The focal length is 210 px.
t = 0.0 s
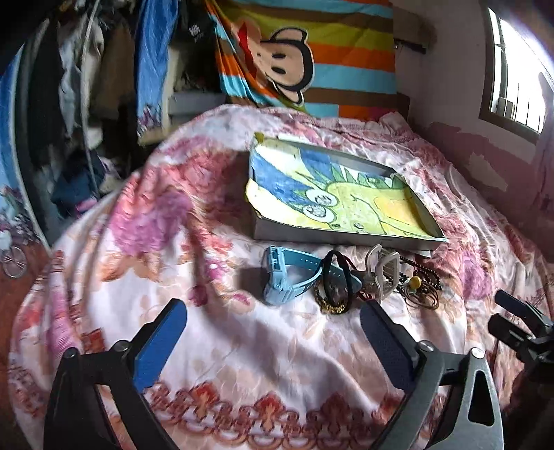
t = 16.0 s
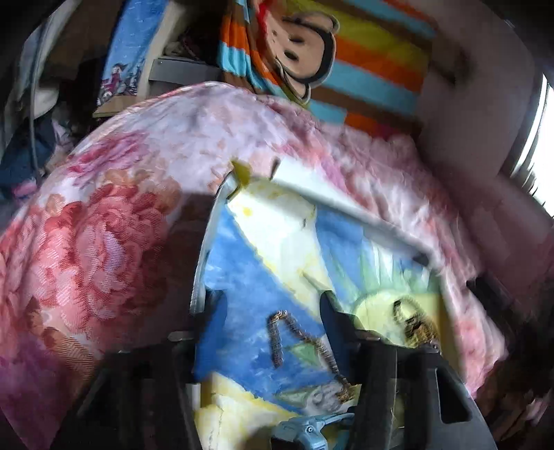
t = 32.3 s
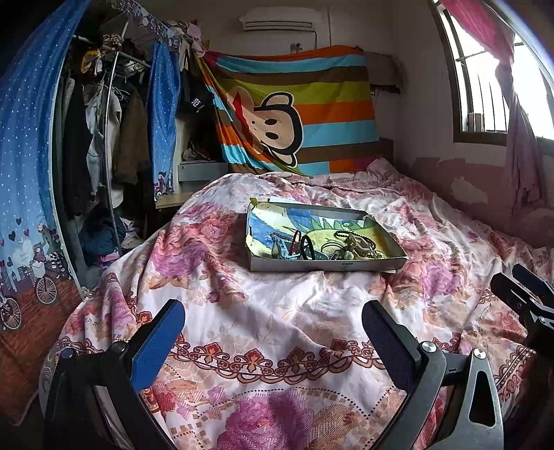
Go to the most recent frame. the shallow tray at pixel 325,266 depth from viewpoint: 15.1 inches
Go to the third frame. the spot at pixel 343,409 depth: 4.8 inches
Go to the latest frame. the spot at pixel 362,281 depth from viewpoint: 15.4 inches
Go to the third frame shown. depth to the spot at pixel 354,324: 8.9 inches
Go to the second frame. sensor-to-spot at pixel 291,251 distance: 7.7 inches
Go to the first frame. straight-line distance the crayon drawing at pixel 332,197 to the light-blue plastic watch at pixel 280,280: 8.7 inches
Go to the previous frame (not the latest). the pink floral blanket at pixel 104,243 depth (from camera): 5.2 inches
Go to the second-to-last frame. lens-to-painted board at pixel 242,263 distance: 6.2 inches
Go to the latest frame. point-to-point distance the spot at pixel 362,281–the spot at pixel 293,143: 61.2 inches
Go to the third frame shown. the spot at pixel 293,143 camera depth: 65.2 inches
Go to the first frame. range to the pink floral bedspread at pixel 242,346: 6.2 inches
